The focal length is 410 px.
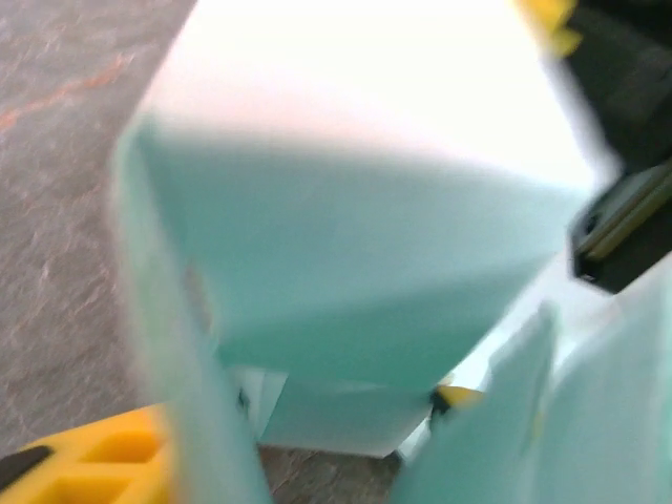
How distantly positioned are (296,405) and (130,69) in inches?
7.27

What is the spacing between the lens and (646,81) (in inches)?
2.61

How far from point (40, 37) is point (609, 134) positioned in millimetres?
240

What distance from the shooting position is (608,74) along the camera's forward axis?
0.224 ft

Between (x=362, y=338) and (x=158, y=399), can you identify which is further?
(x=158, y=399)

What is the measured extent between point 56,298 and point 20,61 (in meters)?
0.123

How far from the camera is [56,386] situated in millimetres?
127

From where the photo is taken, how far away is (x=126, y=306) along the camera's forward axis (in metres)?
0.143

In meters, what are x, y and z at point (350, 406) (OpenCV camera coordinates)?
(0.004, 0.034, 0.092)

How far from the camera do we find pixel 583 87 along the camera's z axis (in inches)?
2.83

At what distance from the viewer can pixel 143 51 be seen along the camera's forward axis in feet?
0.671

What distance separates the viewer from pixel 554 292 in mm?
178

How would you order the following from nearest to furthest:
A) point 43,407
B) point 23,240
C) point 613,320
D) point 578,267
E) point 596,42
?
1. point 596,42
2. point 578,267
3. point 43,407
4. point 23,240
5. point 613,320

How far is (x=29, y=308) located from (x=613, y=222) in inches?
6.73

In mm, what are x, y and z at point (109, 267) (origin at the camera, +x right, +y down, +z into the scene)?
(-80, 5, 149)

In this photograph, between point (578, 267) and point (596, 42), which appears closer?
point (596, 42)

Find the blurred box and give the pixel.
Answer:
[357,263]

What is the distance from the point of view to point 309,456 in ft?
0.430
